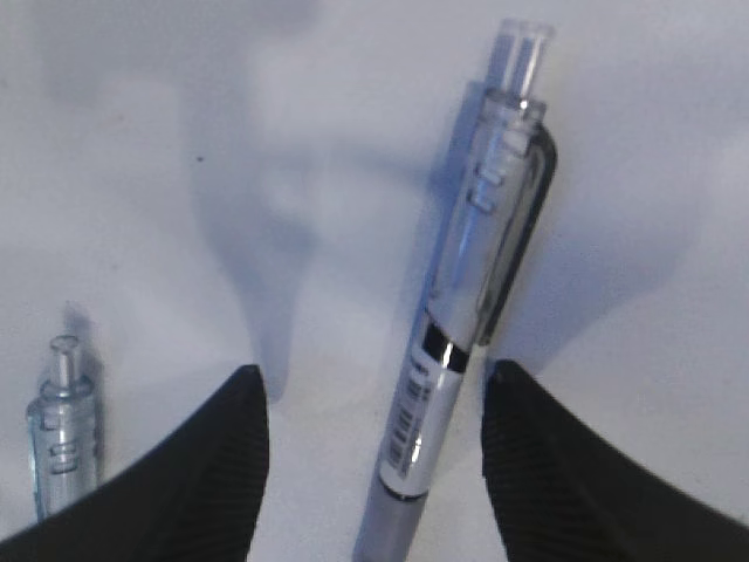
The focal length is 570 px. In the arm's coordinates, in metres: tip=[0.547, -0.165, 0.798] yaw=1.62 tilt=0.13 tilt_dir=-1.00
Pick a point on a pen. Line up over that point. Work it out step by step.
Pen: at (508, 170)
Where the gripper would land: (372, 369)
Offset right in the picture ≈ 0.023 m
Offset up in the picture ≈ 0.048 m
Picture right, in the arm's axes = (cos(yaw), sin(yaw)) = (cos(1.62), sin(1.62)) = (-0.049, 0.999)
Picture up, in the arm's axes = (-sin(yaw), cos(yaw)) = (-0.999, -0.049)
Move = offset right * picture right + offset up * picture up = 0.023 * (-0.049, 0.999) + 0.048 * (-0.999, -0.049) = (-0.049, 0.021) m
New position = tip + move = (0.547, -0.165) + (-0.049, 0.021) = (0.498, -0.144) m
Length of the move = sqrt((-0.049)^2 + 0.021^2) = 0.053 m
Lined up before moving (within 0.02 m)? 0.053 >= 0.02, so no
